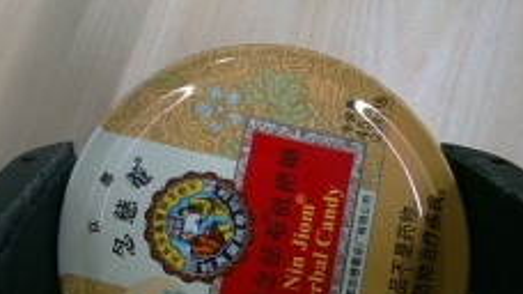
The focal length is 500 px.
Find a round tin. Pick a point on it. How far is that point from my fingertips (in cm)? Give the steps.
Where the fingertips would meet: pixel (253, 175), depth ≈ 11.4 cm
Round tin: pixel (262, 240), depth ≈ 7.9 cm
Forward = object depth − fingertip depth = 7.9 − 11.4 = -3.5 cm
Right of the fingertips ≈ -0.1 cm
Down from the fingertips ≈ 0.8 cm
Straight-line distance = √(forward² + right² + down²) = √((-3.5)² + (-0.1)² + 0.8²) = 3.6 cm
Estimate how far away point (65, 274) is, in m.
0.081
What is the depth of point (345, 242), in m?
0.079
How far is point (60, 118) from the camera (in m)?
0.135
